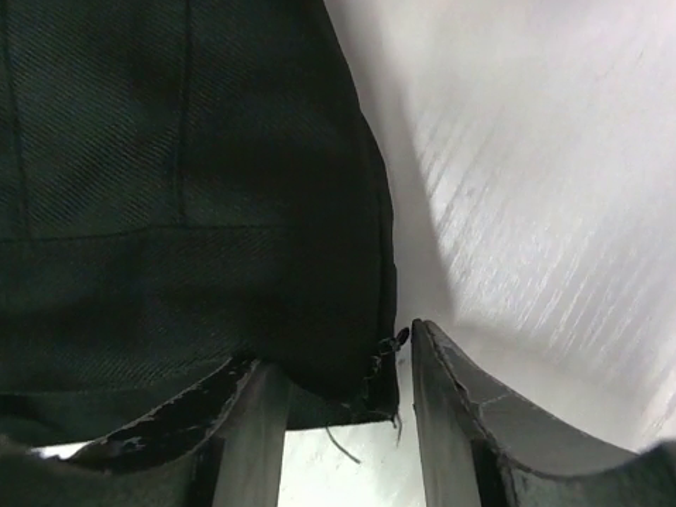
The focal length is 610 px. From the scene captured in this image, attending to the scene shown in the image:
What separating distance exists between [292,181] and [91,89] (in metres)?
0.053

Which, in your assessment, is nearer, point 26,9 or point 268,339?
point 268,339

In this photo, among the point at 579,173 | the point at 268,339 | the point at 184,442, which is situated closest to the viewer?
the point at 184,442

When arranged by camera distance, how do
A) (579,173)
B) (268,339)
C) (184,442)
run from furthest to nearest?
(579,173) → (268,339) → (184,442)

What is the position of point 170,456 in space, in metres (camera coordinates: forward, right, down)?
(0.068, -0.019, 0.023)

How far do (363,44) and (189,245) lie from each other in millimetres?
76

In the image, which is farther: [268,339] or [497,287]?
[497,287]

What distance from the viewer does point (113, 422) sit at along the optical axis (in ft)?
0.514

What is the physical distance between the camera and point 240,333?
0.136 metres

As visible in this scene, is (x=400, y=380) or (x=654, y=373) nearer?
(x=654, y=373)

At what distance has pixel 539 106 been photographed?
0.151 metres

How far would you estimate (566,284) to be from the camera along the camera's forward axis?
0.483 ft

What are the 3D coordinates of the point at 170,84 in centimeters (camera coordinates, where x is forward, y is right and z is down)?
(14.5, -4.0, -4.0)

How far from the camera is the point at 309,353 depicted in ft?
0.464

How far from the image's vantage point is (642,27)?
0.466 feet

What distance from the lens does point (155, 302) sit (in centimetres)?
14.0

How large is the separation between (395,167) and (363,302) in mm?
40

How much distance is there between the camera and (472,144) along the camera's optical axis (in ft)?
0.516

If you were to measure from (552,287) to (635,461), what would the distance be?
0.117 meters

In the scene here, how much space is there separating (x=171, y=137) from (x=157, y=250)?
2.7 cm

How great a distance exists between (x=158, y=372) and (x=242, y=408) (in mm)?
53

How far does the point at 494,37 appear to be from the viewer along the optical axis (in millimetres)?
156

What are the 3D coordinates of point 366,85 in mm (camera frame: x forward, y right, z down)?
(170, 8, -47)
